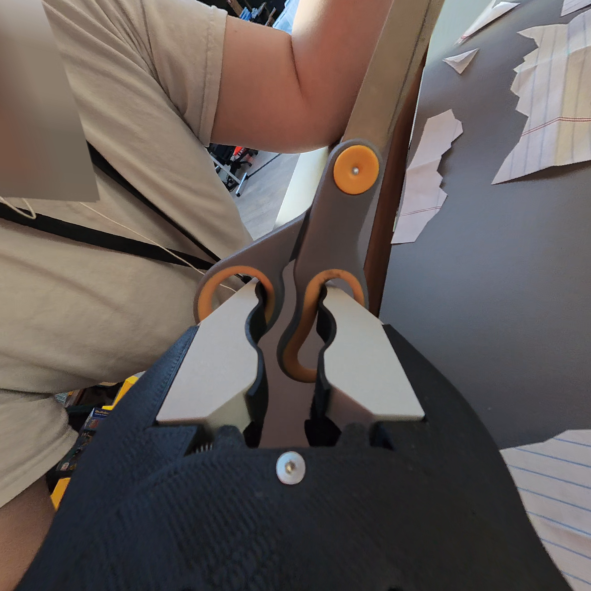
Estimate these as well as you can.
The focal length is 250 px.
Can you tell how far the point at (443, 102) is from the camera?
20.9cm

Say whether the point at (155, 3) is located less than 40cm from the camera that shot this.
yes

Give the 3D distance separating the point at (168, 17) and the point at (446, 315).
34.9cm

How far into the scene is the point at (55, 323), counting from the camera?
22.5cm

How far away from the viewer does the point at (393, 225) sit?
19.2cm

